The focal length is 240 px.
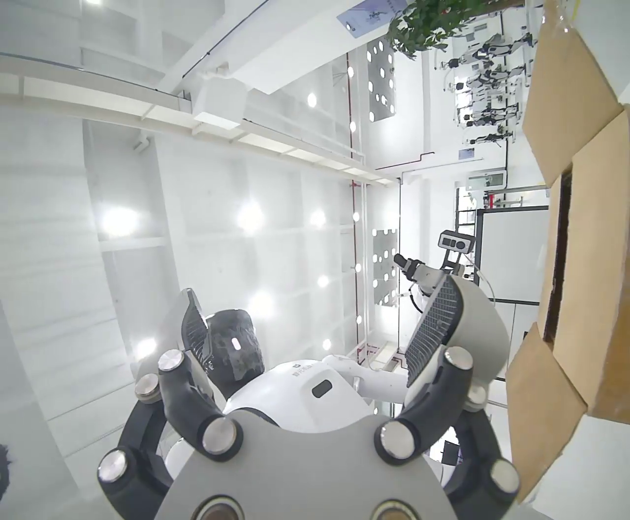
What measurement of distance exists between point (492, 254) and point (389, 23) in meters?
3.641

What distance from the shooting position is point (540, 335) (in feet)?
1.288

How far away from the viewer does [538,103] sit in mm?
295

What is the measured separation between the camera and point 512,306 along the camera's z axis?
905 millimetres

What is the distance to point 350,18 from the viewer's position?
2720 millimetres

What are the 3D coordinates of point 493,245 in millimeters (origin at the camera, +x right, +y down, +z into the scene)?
(717, -71, 910)

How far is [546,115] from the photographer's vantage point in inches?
11.30

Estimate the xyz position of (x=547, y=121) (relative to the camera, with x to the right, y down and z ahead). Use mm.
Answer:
(319, -193, 290)

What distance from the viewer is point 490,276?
0.930 metres

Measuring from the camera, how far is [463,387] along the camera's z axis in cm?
8.0

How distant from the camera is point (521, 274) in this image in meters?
0.874

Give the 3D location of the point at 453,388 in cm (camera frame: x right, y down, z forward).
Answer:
(4.8, 4.2, 8.0)

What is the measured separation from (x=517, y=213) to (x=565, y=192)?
0.687 metres

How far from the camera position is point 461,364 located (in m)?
0.083
